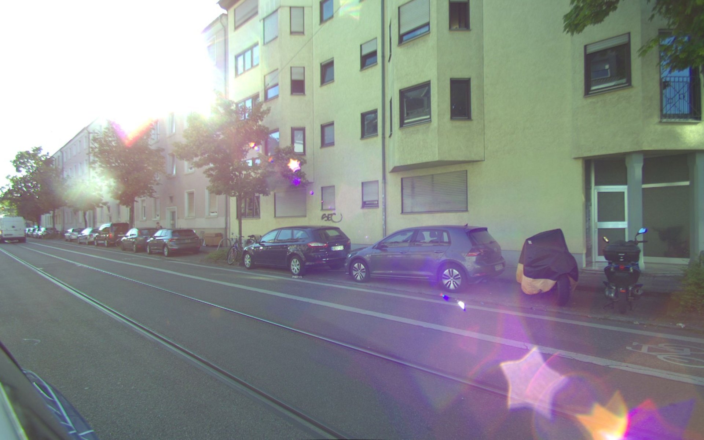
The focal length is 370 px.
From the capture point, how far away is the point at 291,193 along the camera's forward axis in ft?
58.8

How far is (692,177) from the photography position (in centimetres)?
973

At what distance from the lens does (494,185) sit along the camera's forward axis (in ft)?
36.0

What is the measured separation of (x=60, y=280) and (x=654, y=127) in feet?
52.3

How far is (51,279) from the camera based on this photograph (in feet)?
36.1

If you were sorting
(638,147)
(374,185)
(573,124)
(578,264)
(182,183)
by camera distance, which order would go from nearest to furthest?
(578,264)
(638,147)
(573,124)
(374,185)
(182,183)

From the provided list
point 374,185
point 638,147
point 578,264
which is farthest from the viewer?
point 374,185

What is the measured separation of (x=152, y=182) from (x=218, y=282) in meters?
24.8

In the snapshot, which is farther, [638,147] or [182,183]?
[182,183]

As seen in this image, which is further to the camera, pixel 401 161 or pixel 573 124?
pixel 401 161

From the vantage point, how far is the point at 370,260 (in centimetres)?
936

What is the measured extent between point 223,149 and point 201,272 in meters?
6.19

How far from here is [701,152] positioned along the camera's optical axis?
864 cm

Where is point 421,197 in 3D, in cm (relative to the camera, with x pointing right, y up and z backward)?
(262, 72, -1277)

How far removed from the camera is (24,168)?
2206 inches

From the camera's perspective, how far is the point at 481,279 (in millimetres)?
7719

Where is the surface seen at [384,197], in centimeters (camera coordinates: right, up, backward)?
(143, 78, -1375)

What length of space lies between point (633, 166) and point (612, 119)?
2.83 m

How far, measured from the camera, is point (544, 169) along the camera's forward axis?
9995 millimetres

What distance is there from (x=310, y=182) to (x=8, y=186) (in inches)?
2463

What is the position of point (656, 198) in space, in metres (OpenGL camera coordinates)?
(8.71, 0.56, -10.28)

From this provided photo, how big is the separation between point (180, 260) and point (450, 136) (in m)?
13.9

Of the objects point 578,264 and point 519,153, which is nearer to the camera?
point 578,264
